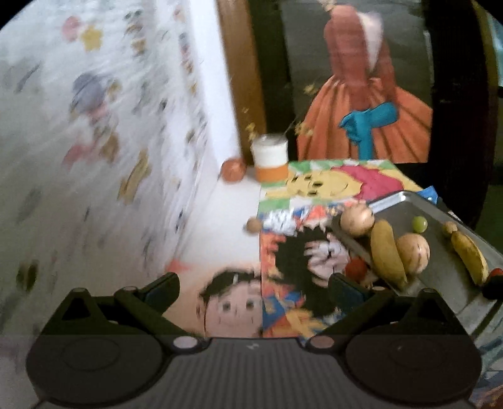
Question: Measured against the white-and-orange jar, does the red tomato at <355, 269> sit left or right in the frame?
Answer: right

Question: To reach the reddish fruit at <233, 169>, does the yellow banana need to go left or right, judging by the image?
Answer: left

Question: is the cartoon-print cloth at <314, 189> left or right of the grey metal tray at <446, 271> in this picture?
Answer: left

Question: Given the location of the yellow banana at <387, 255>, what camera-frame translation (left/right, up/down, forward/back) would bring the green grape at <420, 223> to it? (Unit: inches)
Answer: left 4.2 inches, then down 1.3 inches, then back 2.5 inches

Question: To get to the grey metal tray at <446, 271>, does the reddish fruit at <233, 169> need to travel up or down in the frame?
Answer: down

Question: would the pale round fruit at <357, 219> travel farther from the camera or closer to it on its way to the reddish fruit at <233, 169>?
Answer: farther

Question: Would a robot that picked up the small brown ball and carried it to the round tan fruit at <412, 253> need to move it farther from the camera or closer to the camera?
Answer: closer

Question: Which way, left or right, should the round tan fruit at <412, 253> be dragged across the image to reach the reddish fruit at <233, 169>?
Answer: left

